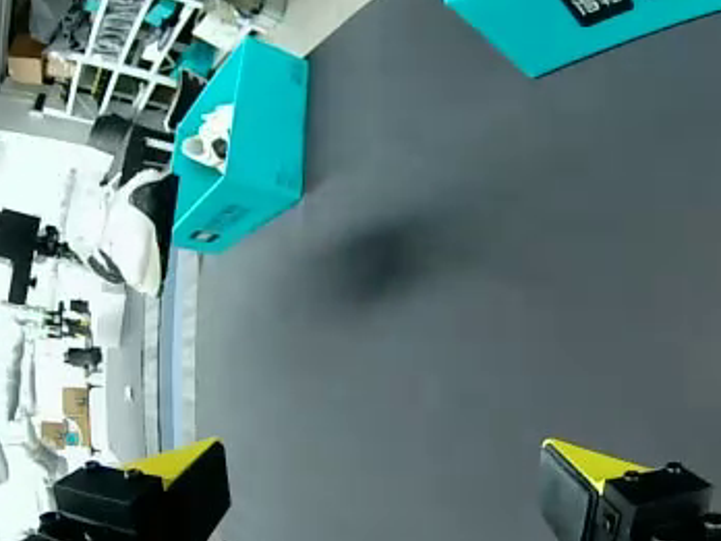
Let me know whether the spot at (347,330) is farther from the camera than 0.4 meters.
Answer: yes
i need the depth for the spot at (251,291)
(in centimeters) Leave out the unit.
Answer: 79.0
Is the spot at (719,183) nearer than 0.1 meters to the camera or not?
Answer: no
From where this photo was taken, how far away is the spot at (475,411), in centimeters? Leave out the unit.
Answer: 39.4
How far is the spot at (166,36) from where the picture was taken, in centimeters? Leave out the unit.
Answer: 317.3
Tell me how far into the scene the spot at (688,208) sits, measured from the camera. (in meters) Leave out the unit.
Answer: 0.265
